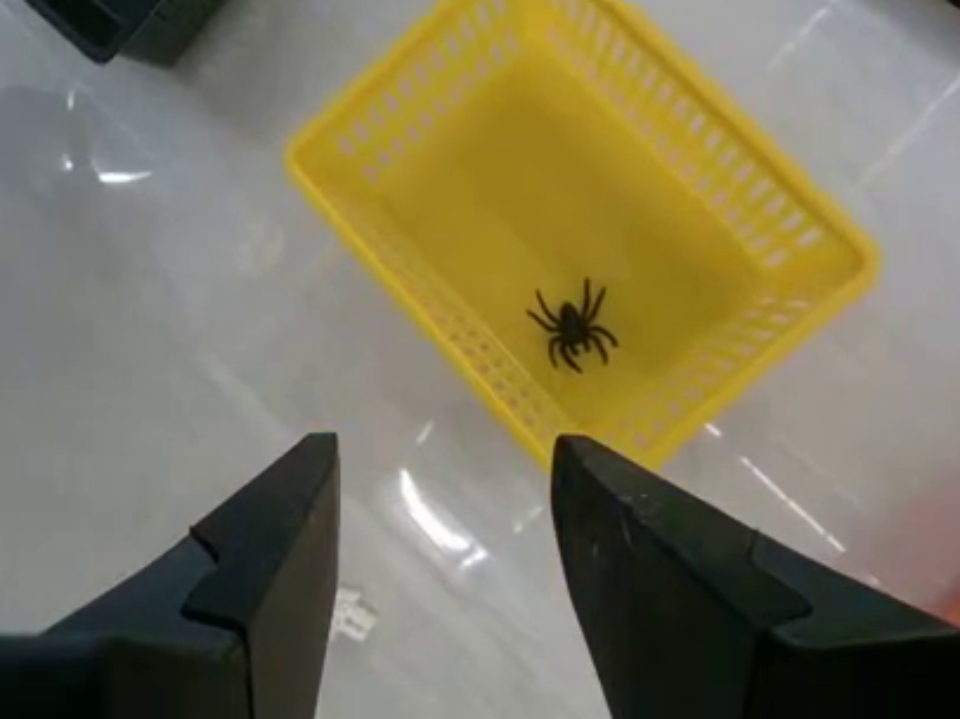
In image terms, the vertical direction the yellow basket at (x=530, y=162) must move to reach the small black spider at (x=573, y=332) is down.
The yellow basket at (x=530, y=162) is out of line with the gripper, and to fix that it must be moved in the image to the left.
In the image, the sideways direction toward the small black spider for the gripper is right.
